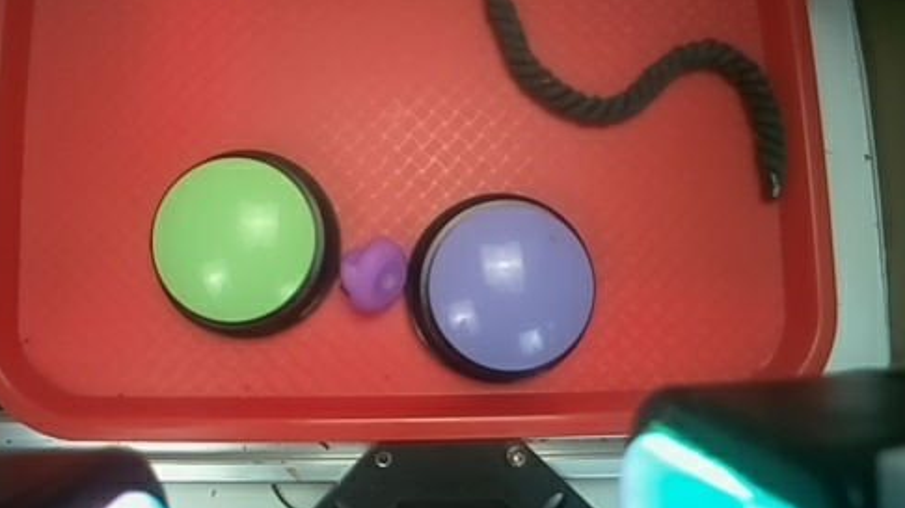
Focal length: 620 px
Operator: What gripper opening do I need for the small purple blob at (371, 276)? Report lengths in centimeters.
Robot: ~3.4 centimeters
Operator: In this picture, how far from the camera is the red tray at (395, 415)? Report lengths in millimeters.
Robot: ~306 millimeters
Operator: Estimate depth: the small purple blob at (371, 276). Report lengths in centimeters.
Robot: ~30.7 centimeters
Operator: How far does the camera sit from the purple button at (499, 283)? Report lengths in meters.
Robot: ~0.284 meters
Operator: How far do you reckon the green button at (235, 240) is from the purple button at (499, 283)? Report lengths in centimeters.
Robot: ~12.6 centimeters
